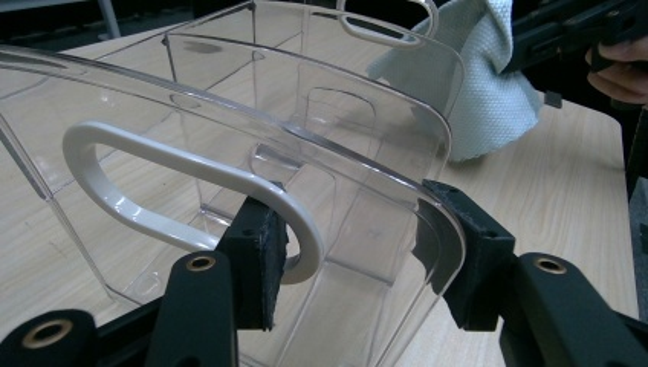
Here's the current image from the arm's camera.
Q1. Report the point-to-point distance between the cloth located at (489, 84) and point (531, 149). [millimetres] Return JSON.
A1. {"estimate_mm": 140}

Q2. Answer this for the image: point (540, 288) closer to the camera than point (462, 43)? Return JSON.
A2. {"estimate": true}

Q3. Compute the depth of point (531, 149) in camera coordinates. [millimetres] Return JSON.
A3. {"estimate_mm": 356}

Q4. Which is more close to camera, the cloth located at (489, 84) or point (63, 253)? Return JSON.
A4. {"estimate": "point (63, 253)"}

